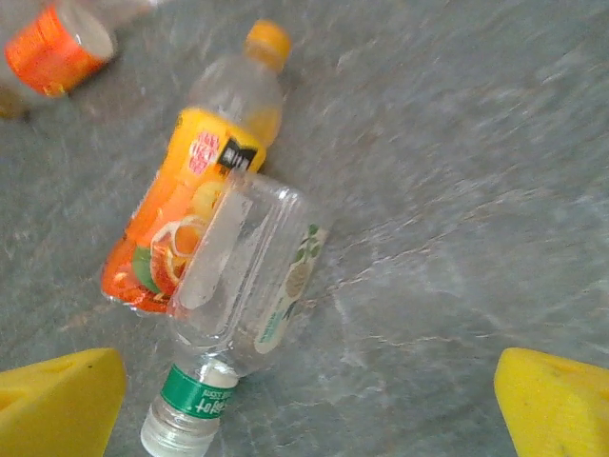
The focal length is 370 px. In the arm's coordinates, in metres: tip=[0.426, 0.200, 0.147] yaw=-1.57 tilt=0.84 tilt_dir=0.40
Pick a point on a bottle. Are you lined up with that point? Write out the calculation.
Bottle: pixel (229, 123)
Spot straight below the gripper: (402, 351)
Error right in the image ~ -0.084 m
Error up in the image ~ 0.133 m
Image right, in the arm's axes = (cos(yaw), sin(yaw)) = (cos(-1.57), sin(-1.57)) = (0.001, -1.000)
Image up, in the arm's axes = (-sin(yaw), cos(yaw)) = (1.000, 0.001)
Move = error right * image right + error up * image up = -0.084 * (0.001, -1.000) + 0.133 * (1.000, 0.001) = (0.133, 0.084) m
Target = tip + move = (0.426, 0.200) + (0.133, 0.084) = (0.559, 0.284) m
Distance to move = sqrt(0.133**2 + 0.084**2) = 0.157 m
Lined up (within 0.02 m)? 0.157 >= 0.02, so no
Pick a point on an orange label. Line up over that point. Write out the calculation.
Orange label: pixel (45, 57)
Spot straight below the gripper: (402, 351)
Error right in the image ~ -0.296 m
Error up in the image ~ 0.256 m
Image right, in the arm's axes = (cos(yaw), sin(yaw)) = (cos(-1.57), sin(-1.57)) = (0.001, -1.000)
Image up, in the arm's axes = (-sin(yaw), cos(yaw)) = (1.000, 0.001)
Move = error right * image right + error up * image up = -0.296 * (0.001, -1.000) + 0.256 * (1.000, 0.001) = (0.256, 0.296) m
Target = tip + move = (0.426, 0.200) + (0.256, 0.296) = (0.682, 0.496) m
Distance to move = sqrt(0.256**2 + 0.296**2) = 0.391 m
Lined up before the move (within 0.02 m)? 0.391 >= 0.02, so no
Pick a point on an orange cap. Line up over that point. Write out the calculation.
Orange cap: pixel (265, 33)
Spot straight below the gripper: (402, 351)
Error right in the image ~ -0.068 m
Error up in the image ~ 0.204 m
Image right, in the arm's axes = (cos(yaw), sin(yaw)) = (cos(-1.57), sin(-1.57)) = (0.001, -1.000)
Image up, in the arm's axes = (-sin(yaw), cos(yaw)) = (1.000, 0.001)
Move = error right * image right + error up * image up = -0.068 * (0.001, -1.000) + 0.204 * (1.000, 0.001) = (0.204, 0.068) m
Target = tip + move = (0.426, 0.200) + (0.204, 0.068) = (0.630, 0.268) m
Distance to move = sqrt(0.204**2 + 0.068**2) = 0.215 m
Lined up before the move (within 0.02 m)? 0.215 >= 0.02, so no
